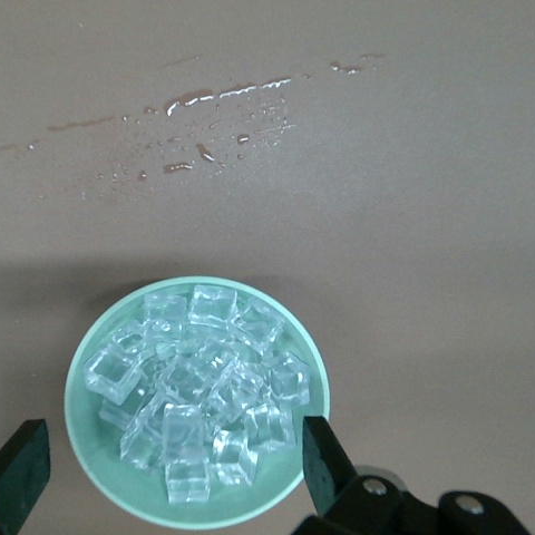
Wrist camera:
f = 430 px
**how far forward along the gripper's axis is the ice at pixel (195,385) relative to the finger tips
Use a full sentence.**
The approach depth from the fingertips to the ice at pixel (195,385) is about 7.3cm.

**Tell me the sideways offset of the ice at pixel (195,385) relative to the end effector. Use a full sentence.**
The left-right offset of the ice at pixel (195,385) with respect to the end effector is 0.7cm right.

